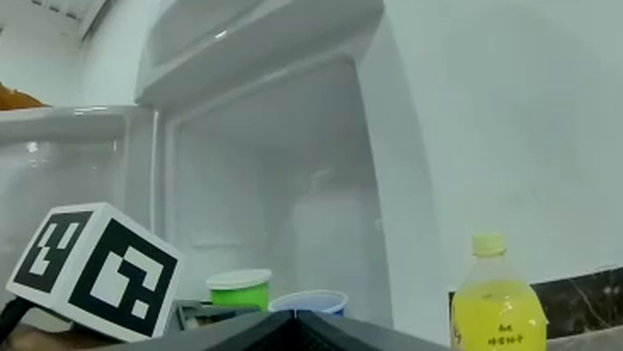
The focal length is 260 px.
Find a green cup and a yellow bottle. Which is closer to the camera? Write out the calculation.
Green cup: pixel (242, 287), depth ~ 24.2 cm
Yellow bottle: pixel (499, 322), depth ~ 14.7 cm
Depths: 14.7 < 24.2
Answer: yellow bottle
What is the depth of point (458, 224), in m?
0.331
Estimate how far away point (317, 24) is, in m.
0.192
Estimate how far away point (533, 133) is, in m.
0.288
